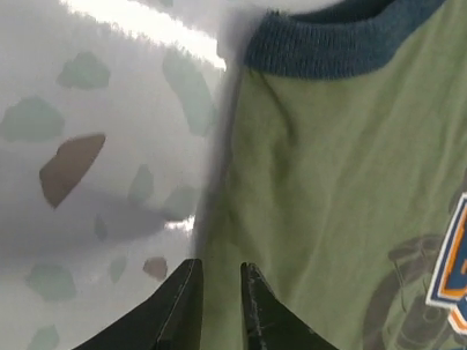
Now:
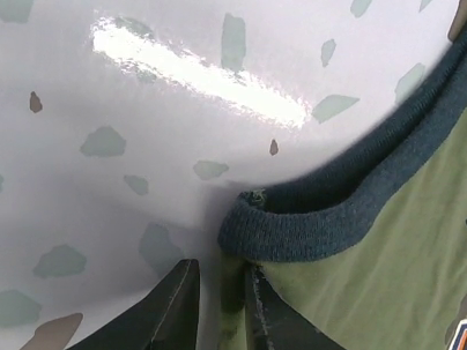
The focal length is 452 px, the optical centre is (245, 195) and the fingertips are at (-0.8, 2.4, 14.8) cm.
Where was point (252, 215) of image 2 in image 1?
[282, 25]
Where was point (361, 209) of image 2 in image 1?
[386, 29]
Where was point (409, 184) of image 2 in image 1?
[424, 29]
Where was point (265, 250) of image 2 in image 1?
[294, 62]
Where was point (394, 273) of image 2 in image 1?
[405, 130]
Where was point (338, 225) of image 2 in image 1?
[366, 40]
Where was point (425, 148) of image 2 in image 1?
out of view
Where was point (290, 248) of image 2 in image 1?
[319, 62]
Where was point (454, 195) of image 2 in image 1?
[465, 51]
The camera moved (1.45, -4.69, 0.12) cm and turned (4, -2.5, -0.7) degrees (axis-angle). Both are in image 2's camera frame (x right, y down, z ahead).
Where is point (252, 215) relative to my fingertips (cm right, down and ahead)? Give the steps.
Match in image 1: (282, 25)
Lens distortion: small
Without the rotation = (282, 25) rotated by (-4, 2.5, 0.7) degrees = (303, 60)
Parallax in y = 60 - 215 = -155 px
Pixels from centre = 60 - 195 = -135 px
Depth = (focal length · move down - pixels from centre · move ahead) / parallax = (452 · (-4.69) - (-135) · 0.12) / (-155) = (-2119.88 - (-16.2)) / (-155) = -2103.68 / (-155) = 13.6 cm
Right of the camera = (x - centre x) · depth / focal length = (252 - 245) · 13.6 / 452 = 0.2 cm
Down from the camera = (y - centre y) · depth / focal length = (215 - 195) · 13.6 / 452 = 0.6 cm
Offset = (right, down, depth) - fingertips = (0.2, 0.6, 13.6) - (-0.8, 2.4, 14.8) = (1.0, -1.8, -1.2) cm
Would the fingertips close on that exact spot? no
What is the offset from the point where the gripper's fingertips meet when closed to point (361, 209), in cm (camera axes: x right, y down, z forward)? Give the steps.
Match in image 1: (386, 29)
Lens distortion: small
Without the rotation = (386, 29) rotated by (-4, 2.5, 0.7) degrees = (406, 64)
Parallax in y = 64 - 209 = -145 px
Pixels from centre = 64 - 195 = -131 px
Depth = (focal length · move down - pixels from centre · move ahead) / parallax = (452 · (-4.69) - (-131) · 0.12) / (-145) = (-2119.88 - (-15.72)) / (-145) = -2104.16 / (-145) = 14.5 cm
Right of the camera = (x - centre x) · depth / focal length = (361 - 245) · 14.5 / 452 = 3.7 cm
Down from the camera = (y - centre y) · depth / focal length = (209 - 195) · 14.5 / 452 = 0.4 cm
Offset = (right, down, depth) - fingertips = (3.7, 0.4, 14.5) - (-0.8, 2.4, 14.8) = (4.5, -2.0, -0.3) cm
Would the fingertips close on that exact spot? maybe
